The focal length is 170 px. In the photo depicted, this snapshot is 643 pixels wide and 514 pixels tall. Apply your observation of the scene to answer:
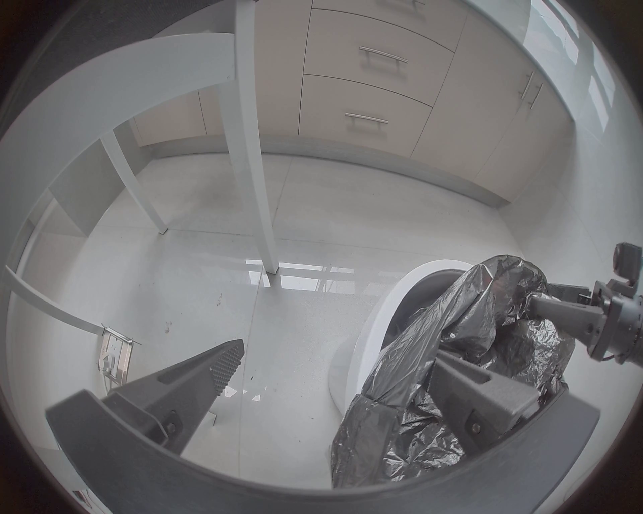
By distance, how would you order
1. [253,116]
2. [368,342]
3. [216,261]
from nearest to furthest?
[368,342] → [253,116] → [216,261]

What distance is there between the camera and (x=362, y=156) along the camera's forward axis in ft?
2.198

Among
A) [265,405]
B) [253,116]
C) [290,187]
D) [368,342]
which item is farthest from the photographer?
[290,187]

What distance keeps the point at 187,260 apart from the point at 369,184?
663 millimetres

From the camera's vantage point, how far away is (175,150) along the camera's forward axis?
584 mm

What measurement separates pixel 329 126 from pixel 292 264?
0.514 meters

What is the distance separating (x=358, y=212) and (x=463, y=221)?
525mm

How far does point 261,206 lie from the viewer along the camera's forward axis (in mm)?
219

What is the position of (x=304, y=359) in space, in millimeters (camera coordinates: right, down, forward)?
(-31, 195, 301)

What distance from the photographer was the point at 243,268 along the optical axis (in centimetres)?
38.6

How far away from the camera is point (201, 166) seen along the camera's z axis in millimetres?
590

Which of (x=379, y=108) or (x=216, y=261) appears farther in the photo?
(x=379, y=108)

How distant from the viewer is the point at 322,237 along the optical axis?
0.465 meters

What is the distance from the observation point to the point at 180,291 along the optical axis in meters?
0.331

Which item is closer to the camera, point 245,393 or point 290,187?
point 245,393

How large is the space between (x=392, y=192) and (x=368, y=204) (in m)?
0.163

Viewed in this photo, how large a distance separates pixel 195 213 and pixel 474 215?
47.04 inches

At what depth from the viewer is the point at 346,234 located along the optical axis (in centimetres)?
48.2

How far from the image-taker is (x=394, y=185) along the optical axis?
0.668m

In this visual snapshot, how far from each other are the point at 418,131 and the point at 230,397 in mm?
939

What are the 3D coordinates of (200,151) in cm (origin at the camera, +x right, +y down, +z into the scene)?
(-55.5, -49.1, 62.5)

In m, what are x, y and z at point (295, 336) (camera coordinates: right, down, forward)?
(-0.050, 0.156, 0.323)

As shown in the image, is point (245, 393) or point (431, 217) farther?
point (431, 217)
